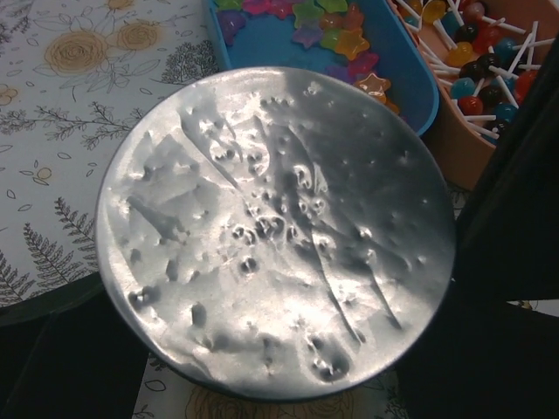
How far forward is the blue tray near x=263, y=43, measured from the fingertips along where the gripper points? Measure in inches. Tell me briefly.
6.0 inches or so.
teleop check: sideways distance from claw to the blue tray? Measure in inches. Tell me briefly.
For the blue tray: 0.2 inches left.
